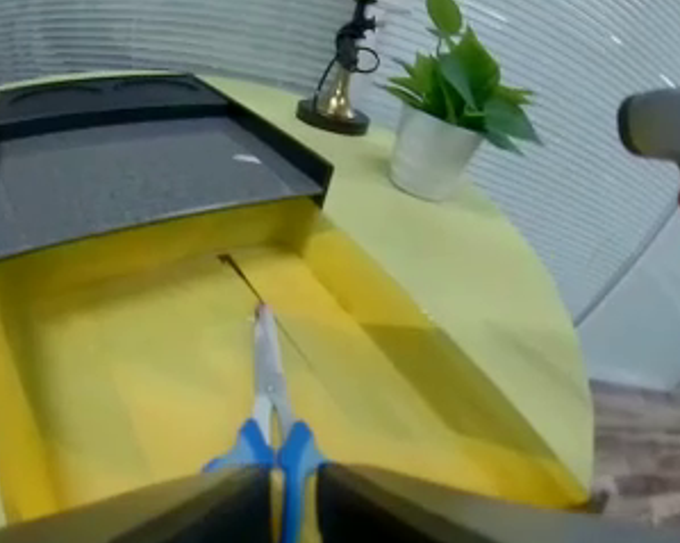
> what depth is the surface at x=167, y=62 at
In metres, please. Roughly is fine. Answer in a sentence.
The surface at x=167, y=62 lies at roughly 0.68 m from the camera.
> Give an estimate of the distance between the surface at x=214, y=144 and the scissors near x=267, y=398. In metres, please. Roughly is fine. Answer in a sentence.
distance from the surface at x=214, y=144 to the scissors near x=267, y=398 is roughly 0.19 m
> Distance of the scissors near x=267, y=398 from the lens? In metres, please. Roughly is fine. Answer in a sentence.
The camera sees the scissors near x=267, y=398 at a depth of 0.16 m.
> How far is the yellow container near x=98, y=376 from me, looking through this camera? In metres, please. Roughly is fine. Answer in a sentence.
The yellow container near x=98, y=376 lies at roughly 0.14 m from the camera.
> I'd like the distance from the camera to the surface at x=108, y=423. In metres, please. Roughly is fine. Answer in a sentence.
From the viewpoint of this photo, the surface at x=108, y=423 is 0.12 m away.
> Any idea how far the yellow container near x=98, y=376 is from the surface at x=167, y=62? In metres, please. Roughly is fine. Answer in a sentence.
The segment joining the yellow container near x=98, y=376 and the surface at x=167, y=62 has a length of 0.83 m.
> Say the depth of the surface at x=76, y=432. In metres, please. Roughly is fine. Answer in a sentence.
From the viewpoint of this photo, the surface at x=76, y=432 is 0.11 m away.
